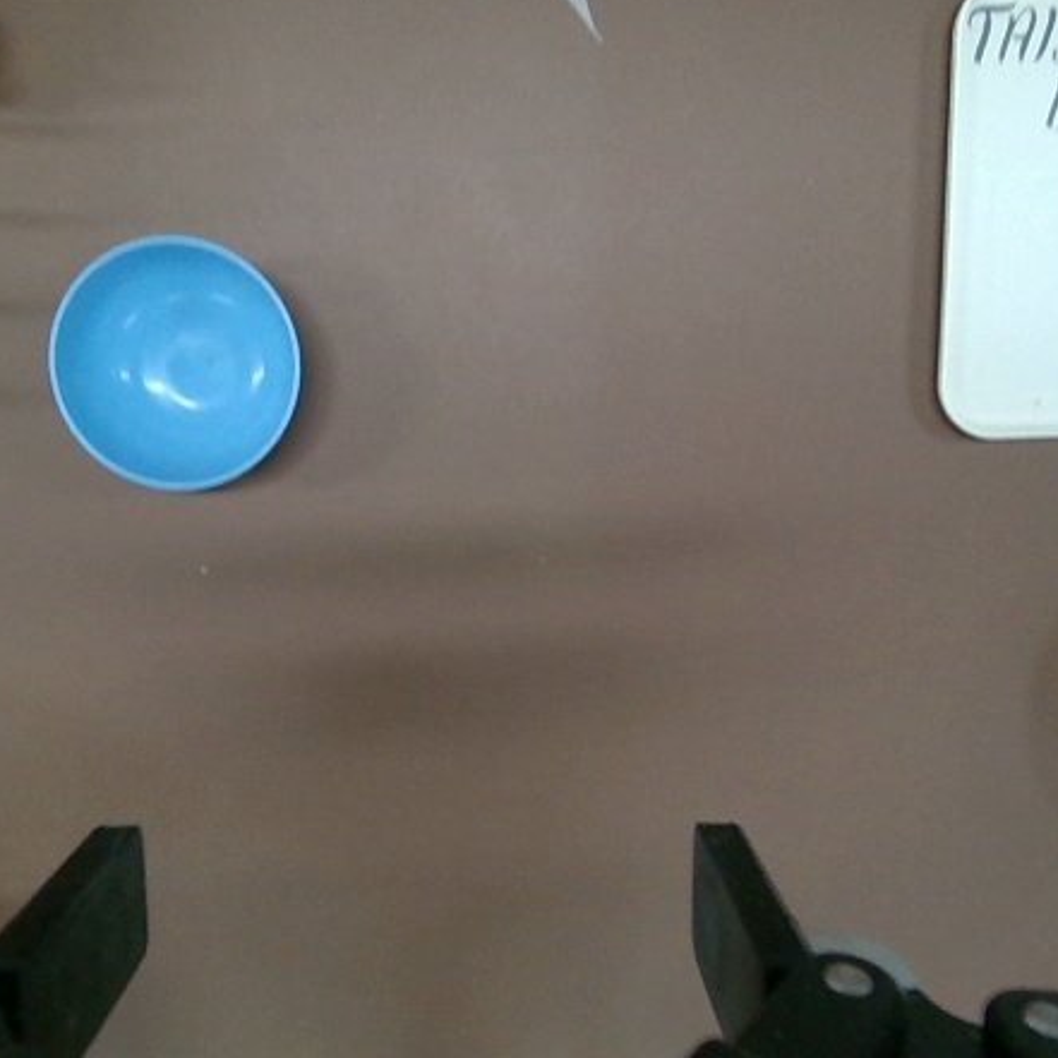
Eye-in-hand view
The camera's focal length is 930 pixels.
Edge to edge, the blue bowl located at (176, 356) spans 0.129 m.
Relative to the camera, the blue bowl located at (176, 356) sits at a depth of 0.529 m.
